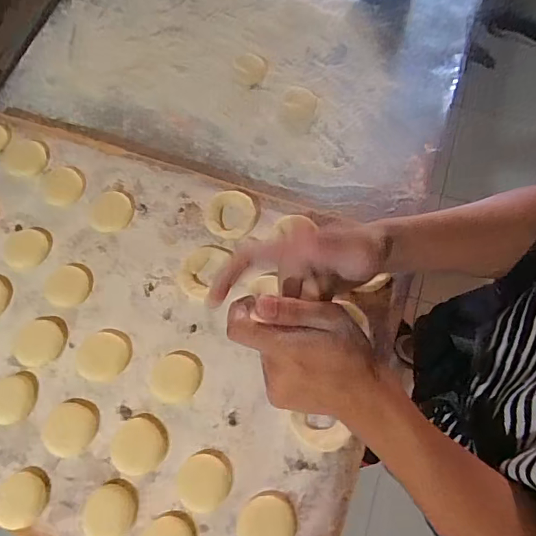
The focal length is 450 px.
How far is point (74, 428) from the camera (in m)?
0.447
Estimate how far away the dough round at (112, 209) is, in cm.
54.3
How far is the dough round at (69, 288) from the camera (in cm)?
51.0
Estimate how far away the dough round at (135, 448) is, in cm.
44.5
